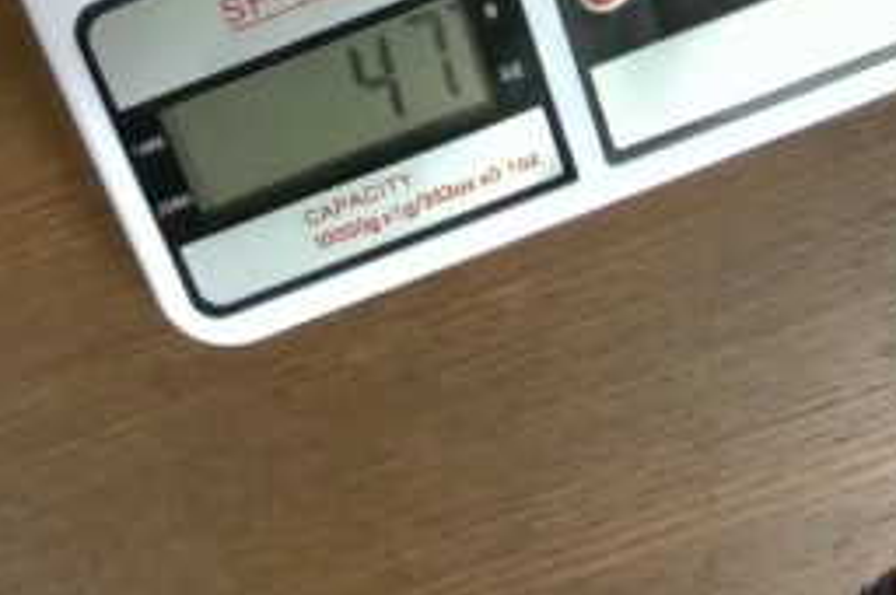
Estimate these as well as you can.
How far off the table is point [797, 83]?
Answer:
approximately 1.6 centimetres
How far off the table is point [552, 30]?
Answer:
approximately 1.8 centimetres
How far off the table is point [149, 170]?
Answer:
approximately 1.9 centimetres
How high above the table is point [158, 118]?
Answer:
approximately 2.0 centimetres
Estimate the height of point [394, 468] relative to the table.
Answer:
approximately 0.0 centimetres
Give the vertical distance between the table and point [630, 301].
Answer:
approximately 0.0 centimetres
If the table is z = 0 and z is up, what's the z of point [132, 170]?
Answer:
approximately 1.9 centimetres
